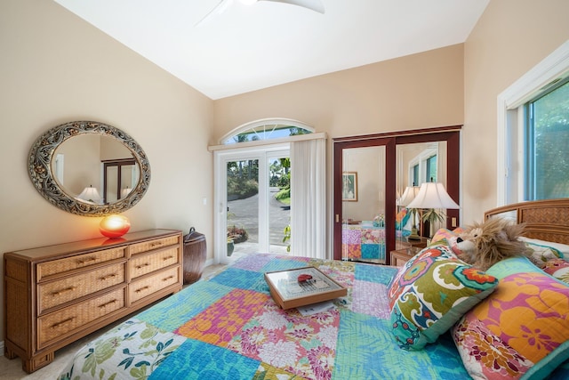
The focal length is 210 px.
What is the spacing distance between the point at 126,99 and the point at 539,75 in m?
3.64

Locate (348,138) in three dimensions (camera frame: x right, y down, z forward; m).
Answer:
(0.86, -0.70, 2.79)

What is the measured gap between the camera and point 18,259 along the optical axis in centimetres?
151

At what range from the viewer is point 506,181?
63.2 inches

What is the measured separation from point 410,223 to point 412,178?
21.9 inches

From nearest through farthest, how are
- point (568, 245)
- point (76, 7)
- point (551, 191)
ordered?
point (568, 245) → point (551, 191) → point (76, 7)

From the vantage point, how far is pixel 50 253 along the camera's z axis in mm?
1576

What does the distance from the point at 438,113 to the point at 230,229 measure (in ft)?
11.5

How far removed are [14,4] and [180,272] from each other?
2.85 m

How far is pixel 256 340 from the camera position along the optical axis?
2.80 ft

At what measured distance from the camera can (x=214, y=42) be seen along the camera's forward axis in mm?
2344

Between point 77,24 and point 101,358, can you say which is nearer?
point 101,358

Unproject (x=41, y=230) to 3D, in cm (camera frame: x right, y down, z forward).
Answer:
(-213, 35, 180)

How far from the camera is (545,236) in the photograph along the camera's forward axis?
4.00ft

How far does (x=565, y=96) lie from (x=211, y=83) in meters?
3.58

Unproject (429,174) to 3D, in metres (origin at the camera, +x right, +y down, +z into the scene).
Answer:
(1.74, -0.18, 2.45)

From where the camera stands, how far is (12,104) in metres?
1.66

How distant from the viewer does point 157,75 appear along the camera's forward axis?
278cm

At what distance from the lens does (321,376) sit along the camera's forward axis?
2.22 feet

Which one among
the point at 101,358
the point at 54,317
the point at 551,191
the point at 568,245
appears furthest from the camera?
the point at 54,317

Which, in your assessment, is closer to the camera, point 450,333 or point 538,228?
point 450,333

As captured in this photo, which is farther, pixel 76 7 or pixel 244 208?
pixel 244 208

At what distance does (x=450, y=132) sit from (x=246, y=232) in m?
3.25
